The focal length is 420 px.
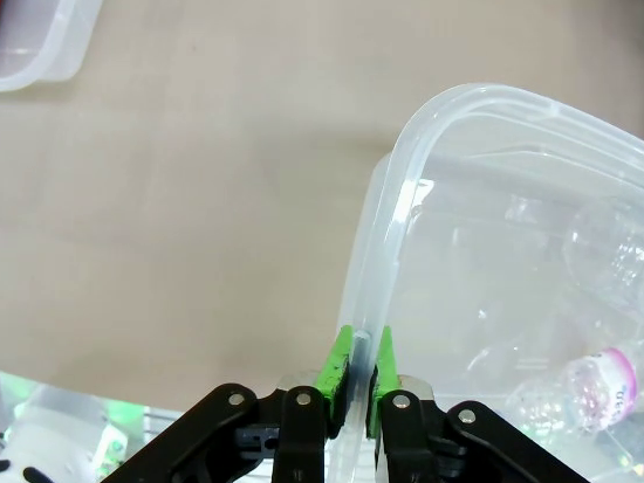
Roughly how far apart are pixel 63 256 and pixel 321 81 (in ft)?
0.925

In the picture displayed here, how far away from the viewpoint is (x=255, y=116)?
0.348 meters

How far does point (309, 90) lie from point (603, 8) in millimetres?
379

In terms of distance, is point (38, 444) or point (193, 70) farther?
point (38, 444)

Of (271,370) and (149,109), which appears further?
(271,370)

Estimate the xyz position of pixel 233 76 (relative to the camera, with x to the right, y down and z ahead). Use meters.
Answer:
(-0.076, -0.141, 0.339)

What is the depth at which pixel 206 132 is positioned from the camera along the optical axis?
1.129 ft

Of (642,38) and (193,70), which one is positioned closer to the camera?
(193,70)

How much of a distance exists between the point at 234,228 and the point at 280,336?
109 mm

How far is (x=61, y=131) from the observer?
12.69 inches

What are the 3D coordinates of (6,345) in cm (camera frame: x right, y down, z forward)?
(-33.0, 10.6, 34.7)

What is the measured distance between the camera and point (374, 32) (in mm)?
348

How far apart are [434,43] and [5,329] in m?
0.510

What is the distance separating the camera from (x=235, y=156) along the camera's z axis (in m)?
0.352

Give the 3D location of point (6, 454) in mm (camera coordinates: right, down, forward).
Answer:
(-366, 241, 345)

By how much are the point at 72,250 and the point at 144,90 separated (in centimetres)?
15.8

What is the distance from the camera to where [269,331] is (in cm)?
38.4

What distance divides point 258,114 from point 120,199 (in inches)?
5.57

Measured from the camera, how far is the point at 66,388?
365 mm

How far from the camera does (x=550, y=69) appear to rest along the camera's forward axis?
37.8 centimetres

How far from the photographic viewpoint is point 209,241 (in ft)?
1.185
